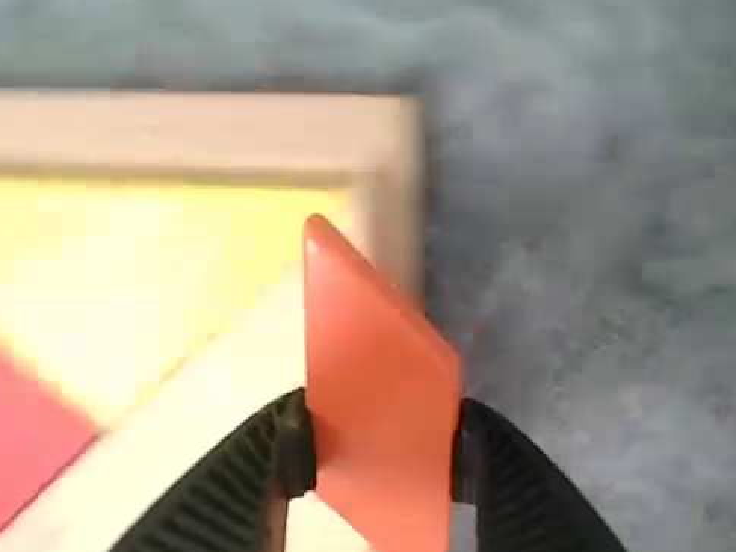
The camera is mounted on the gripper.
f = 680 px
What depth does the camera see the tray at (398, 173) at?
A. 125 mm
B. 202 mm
A
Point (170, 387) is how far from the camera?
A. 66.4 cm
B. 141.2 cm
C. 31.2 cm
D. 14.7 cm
D
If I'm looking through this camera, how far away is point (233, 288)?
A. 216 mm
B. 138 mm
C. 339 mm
B
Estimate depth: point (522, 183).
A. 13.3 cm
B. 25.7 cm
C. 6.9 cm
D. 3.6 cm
A
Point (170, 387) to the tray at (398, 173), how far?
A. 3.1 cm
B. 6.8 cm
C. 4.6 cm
B
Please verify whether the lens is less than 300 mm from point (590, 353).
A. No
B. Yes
B
